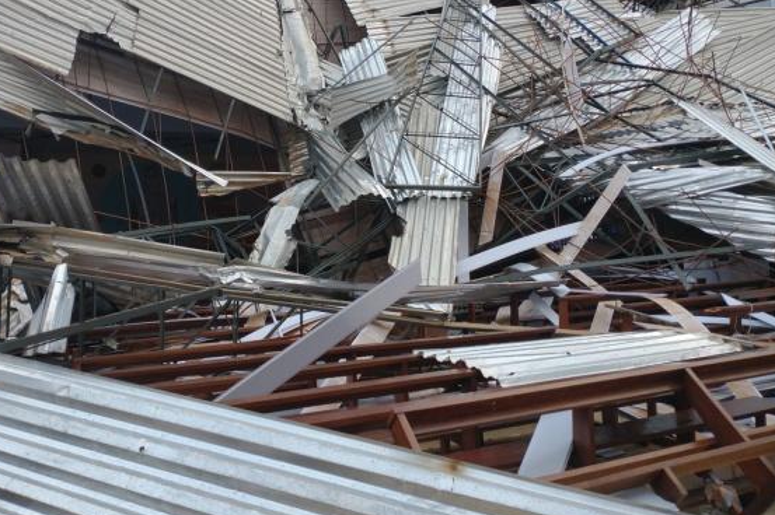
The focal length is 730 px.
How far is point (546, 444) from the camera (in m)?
3.69
